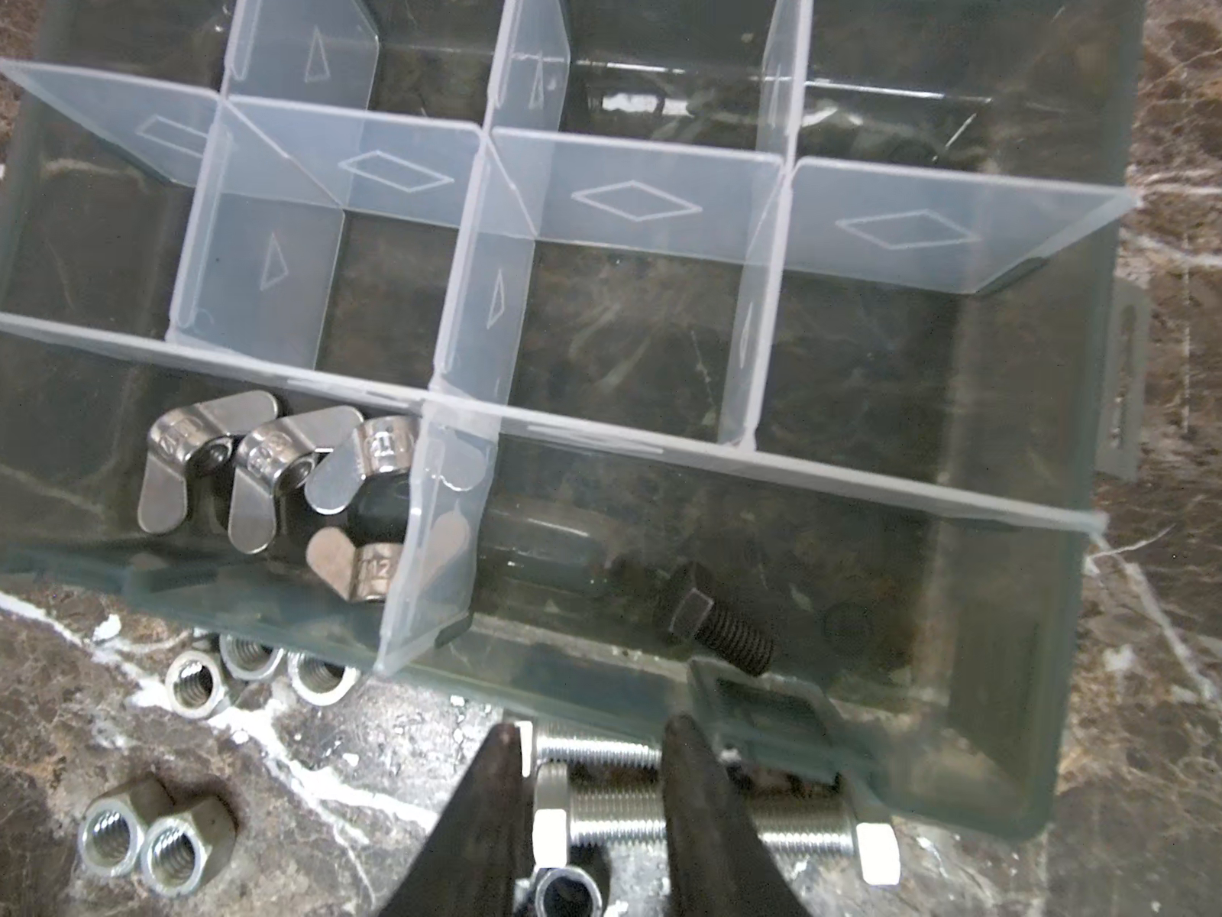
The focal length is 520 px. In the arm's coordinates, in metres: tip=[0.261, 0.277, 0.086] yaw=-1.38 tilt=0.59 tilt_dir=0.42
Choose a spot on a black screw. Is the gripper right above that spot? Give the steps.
Black screw: pixel (693, 616)
Spot straight below the gripper: (623, 645)
Gap right in the picture: about 0.022 m
Gap up in the picture: about 0.014 m
Picture right, in the arm's axes = (cos(yaw), sin(yaw)) = (cos(-1.38), sin(-1.38)) = (0.190, -0.982)
Picture up, in the arm's axes = (-sin(yaw), cos(yaw)) = (0.982, 0.190)
Move = gap right * picture right + gap up * picture up = 0.022 * (0.190, -0.982) + 0.014 * (0.982, 0.190) = (0.018, -0.019) m
Goal = tip + move = (0.261, 0.277) + (0.018, -0.019) = (0.279, 0.258) m
Length of the move = sqrt(0.018^2 + (-0.019)^2) = 0.026 m
Lined up (within 0.02 m)? 0.026 >= 0.02, so no
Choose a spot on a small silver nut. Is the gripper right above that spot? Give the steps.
Small silver nut: pixel (194, 835)
Spot straight below the gripper: (623, 645)
Gap right in the picture: about -0.139 m
Gap up in the picture: about -0.057 m
Picture right, in the arm's axes = (cos(yaw), sin(yaw)) = (cos(-1.38), sin(-1.38)) = (0.190, -0.982)
Picture up, in the arm's axes = (-sin(yaw), cos(yaw)) = (0.982, 0.190)
Move = gap right * picture right + gap up * picture up = -0.139 * (0.190, -0.982) + (-0.057) * (0.982, 0.190) = (-0.082, 0.126) m
Goal = tip + move = (0.261, 0.277) + (-0.082, 0.126) = (0.179, 0.403) m
Length of the move = sqrt((-0.082)^2 + 0.126^2) = 0.150 m
Lined up (within 0.02 m)? 0.150 >= 0.02, so no
